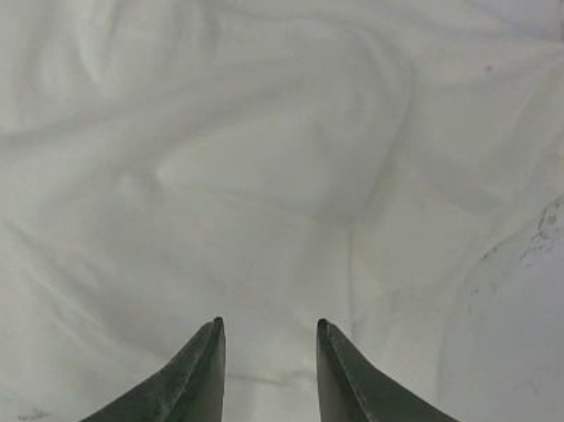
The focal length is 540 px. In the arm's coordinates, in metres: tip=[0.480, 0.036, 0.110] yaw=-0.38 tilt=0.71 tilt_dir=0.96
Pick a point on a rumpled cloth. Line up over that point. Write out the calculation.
Rumpled cloth: at (183, 136)
Going straight down, the gripper lands at: (230, 272)
Offset right in the image ~ -0.019 m
Offset up in the image ~ 0.058 m
Image right, in the arm's axes = (cos(yaw), sin(yaw)) = (cos(-0.38), sin(-0.38)) = (0.929, -0.371)
Image up, in the arm's axes = (-sin(yaw), cos(yaw)) = (0.371, 0.929)
Move = offset right * image right + offset up * image up = -0.019 * (0.929, -0.371) + 0.058 * (0.371, 0.929) = (0.004, 0.061) m
New position = tip + move = (0.480, 0.036) + (0.004, 0.061) = (0.484, 0.097) m
Distance to move = sqrt(0.004**2 + 0.061**2) = 0.061 m
Lined up already (within 0.02 m)? 0.061 >= 0.02, so no
